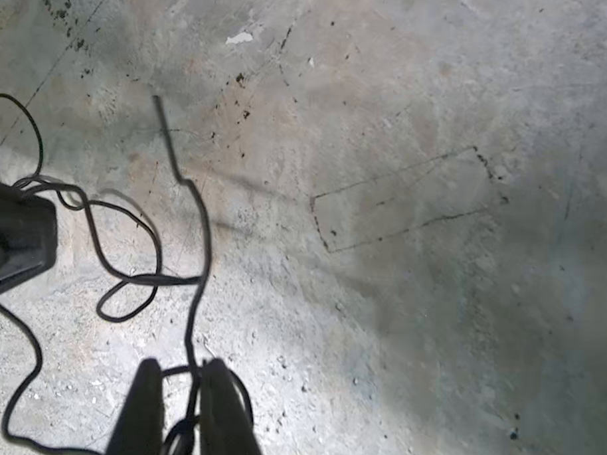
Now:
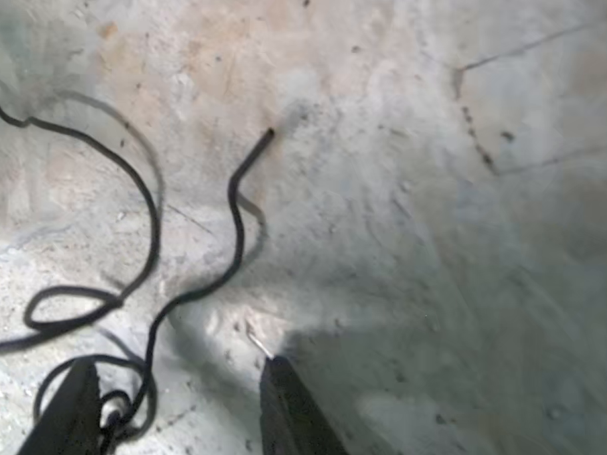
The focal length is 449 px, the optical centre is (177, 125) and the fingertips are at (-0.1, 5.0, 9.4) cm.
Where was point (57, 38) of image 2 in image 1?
[102, 158]
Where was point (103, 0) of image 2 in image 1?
[132, 140]
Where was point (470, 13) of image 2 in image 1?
[318, 170]
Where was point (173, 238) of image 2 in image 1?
[164, 285]
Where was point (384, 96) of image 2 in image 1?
[278, 208]
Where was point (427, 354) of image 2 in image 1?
[297, 351]
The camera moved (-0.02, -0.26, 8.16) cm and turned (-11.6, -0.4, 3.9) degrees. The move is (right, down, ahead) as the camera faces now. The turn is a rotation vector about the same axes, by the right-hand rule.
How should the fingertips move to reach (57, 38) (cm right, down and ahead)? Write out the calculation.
Same point in image 1: (102, 158)
Lens distortion: small
Without the rotation = (102, 158) rotated by (11.6, 0.4, -3.9) degrees = (104, 72)
Parallax in x = 104 - 57 = 47 px
Pixels from centre = 104 - 177 = -73 px
Depth = (focal length * move right - pixels from centre * move ahead) / parallax = (449 * (-0.02) - (-73) * 8.16) / 47 = (-8.98 - (-595.68)) / 47 = 586.7 / 47 = 12.5 cm
Right of the camera = (x - centre x) * depth / focal length = (57 - 177) * 12.5 / 449 = -3.3 cm
Down from the camera = (y - centre y) * depth / focal length = (38 - 125) * 12.5 / 449 = -2.4 cm
Offset = (right, down, depth) - fingertips = (-3.3, -2.4, 12.5) - (-0.1, 5.0, 9.4) = (-3.2, -7.4, 3.1) cm
Would the fingertips close on that exact spot? no
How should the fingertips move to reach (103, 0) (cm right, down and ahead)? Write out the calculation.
Same point in image 1: (132, 140)
Lens distortion: small, but non-square pixels can throw off triangulation
Estimated depth ≈ 11.7 cm
Right of the camera ≈ -1.9 cm
Down from the camera ≈ -3.1 cm
Offset = (right, down, depth) - fingertips = (-1.9, -3.1, 11.7) - (-0.1, 5.0, 9.4) = (-1.8, -8.1, 2.3) cm
Would the fingertips close on that exact spot? no
